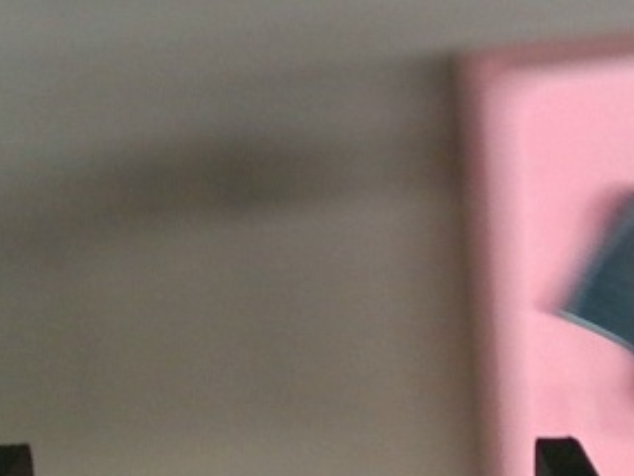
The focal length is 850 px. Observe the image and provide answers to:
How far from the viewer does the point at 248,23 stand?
14.87 inches

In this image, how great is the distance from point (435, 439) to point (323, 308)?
10.1cm

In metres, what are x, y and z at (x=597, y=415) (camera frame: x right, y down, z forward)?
(0.154, 0.096, 0.471)

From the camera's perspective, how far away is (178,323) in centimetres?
43.8

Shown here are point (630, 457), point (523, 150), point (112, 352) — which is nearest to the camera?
point (523, 150)

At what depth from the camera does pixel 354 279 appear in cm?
43.2

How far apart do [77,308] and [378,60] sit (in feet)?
0.63

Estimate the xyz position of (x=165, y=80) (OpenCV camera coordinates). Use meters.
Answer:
(-0.069, -0.073, 0.387)

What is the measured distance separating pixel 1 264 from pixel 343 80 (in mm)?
189

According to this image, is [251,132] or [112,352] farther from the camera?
[112,352]

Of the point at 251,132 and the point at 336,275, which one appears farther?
the point at 336,275

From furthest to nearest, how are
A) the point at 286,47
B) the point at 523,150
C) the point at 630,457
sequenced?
1. the point at 630,457
2. the point at 523,150
3. the point at 286,47

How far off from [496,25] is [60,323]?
0.26 metres

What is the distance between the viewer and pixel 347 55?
385 mm

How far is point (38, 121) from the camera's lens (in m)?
0.39

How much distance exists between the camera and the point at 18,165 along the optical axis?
40.1 centimetres

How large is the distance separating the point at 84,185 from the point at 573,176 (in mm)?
237

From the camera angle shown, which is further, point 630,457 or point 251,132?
point 630,457

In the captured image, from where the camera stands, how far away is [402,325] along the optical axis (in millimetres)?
443

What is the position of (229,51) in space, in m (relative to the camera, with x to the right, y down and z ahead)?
(-0.040, -0.085, 0.383)

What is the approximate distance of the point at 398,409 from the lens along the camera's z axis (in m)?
0.46

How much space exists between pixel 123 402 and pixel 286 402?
0.08m

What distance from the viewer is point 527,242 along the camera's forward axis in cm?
42.8
